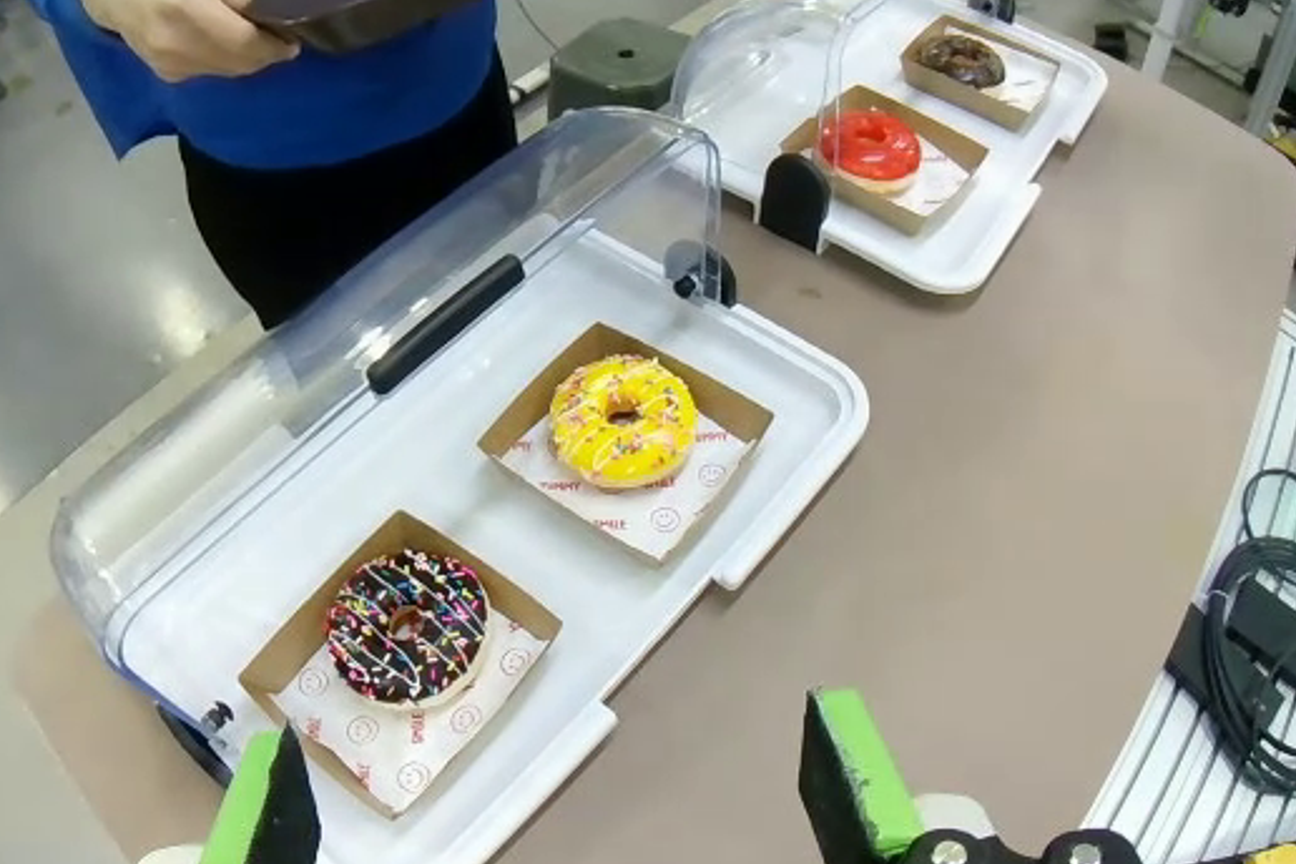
(1) If the picture were mirrored vertically, on which side of the yellow donut at [619, 415] would the sprinkled chocolate donut at [408, 621] show up, left or right?
Solution: left
(2) A guess about which side of the sprinkled chocolate donut at [408, 621] the yellow donut at [619, 415] is on turned out correct. Which side was guessed, left or right?
Solution: right
